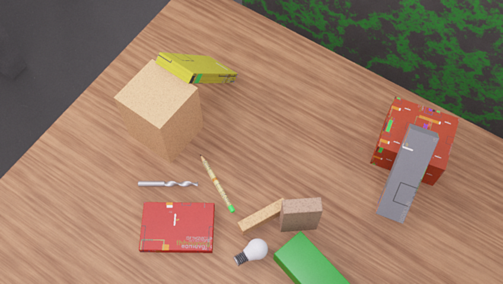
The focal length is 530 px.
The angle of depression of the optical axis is 63 degrees.
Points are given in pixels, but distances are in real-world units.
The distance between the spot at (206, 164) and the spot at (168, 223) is 111 millimeters.
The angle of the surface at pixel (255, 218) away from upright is 90 degrees.
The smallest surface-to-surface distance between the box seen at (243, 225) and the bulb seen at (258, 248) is 16 millimeters.
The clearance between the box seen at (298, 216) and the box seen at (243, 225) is 4 millimeters.
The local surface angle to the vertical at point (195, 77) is 0 degrees.
